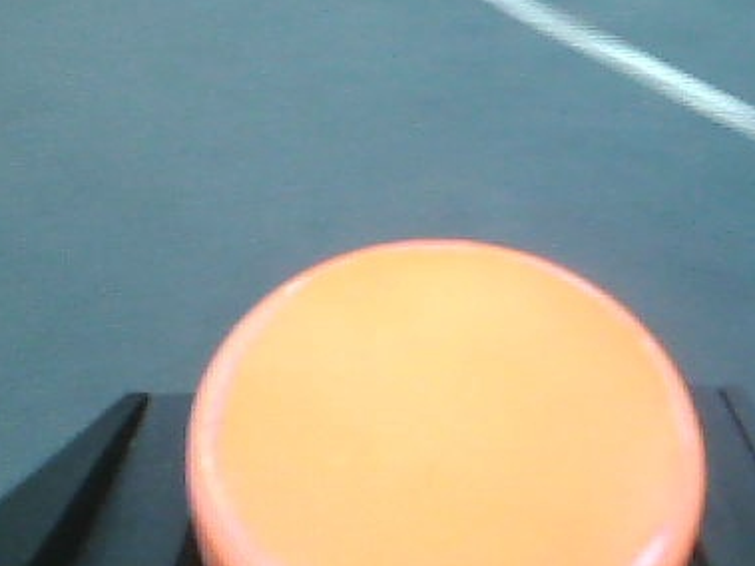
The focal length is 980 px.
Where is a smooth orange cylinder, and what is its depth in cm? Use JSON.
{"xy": [447, 461], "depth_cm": 8.8}
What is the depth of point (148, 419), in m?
0.110
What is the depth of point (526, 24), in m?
0.841
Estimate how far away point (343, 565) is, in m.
0.082
